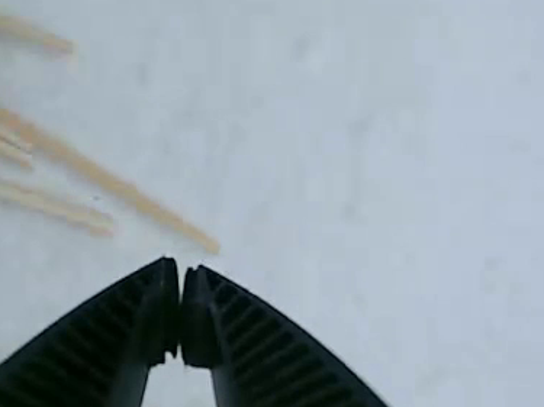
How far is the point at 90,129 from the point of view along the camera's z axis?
250 mm

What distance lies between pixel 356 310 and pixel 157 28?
0.142 m

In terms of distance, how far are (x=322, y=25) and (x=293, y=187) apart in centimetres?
6.8

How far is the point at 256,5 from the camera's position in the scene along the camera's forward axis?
0.264m

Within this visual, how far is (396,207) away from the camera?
0.923 feet

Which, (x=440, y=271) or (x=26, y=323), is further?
(x=440, y=271)

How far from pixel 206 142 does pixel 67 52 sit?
64 millimetres

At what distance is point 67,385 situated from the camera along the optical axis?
9.6cm

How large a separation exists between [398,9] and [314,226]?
0.098m

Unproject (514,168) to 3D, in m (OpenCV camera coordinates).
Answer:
(0.105, -0.015, 0.294)

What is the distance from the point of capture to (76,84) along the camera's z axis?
9.76 inches

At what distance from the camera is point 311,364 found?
0.106 meters

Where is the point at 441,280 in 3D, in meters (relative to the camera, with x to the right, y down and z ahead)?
(0.072, 0.033, 0.287)

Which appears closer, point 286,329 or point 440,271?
point 286,329

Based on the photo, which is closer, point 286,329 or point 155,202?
point 286,329

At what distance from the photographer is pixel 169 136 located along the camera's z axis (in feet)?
0.844

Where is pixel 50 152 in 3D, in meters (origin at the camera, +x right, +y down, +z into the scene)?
(-0.085, -0.020, 0.247)

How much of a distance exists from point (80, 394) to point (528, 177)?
248mm

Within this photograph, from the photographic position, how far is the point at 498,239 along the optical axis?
0.962 feet

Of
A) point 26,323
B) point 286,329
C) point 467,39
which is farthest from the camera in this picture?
point 467,39

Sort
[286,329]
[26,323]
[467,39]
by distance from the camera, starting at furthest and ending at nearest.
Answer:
[467,39], [26,323], [286,329]

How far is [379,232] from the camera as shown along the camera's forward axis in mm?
280

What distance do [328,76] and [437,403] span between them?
0.484 ft
